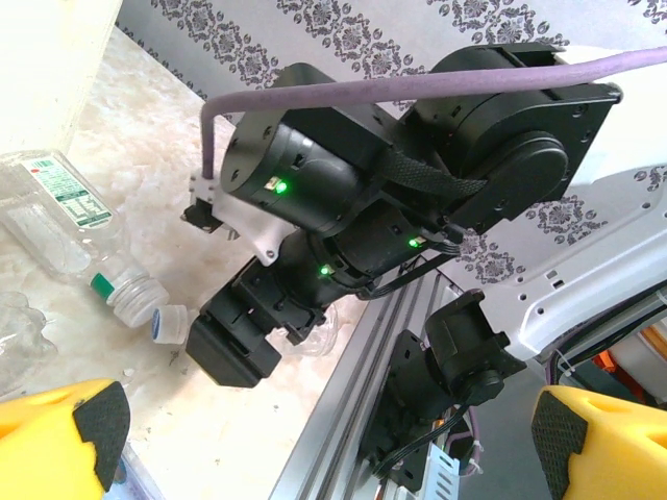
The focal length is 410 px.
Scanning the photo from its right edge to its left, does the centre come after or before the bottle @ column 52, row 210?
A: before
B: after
A
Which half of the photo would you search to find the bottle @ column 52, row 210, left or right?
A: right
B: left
B
